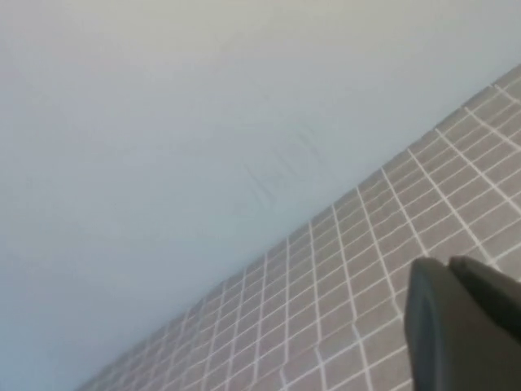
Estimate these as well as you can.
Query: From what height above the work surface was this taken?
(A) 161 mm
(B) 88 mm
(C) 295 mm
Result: (C)
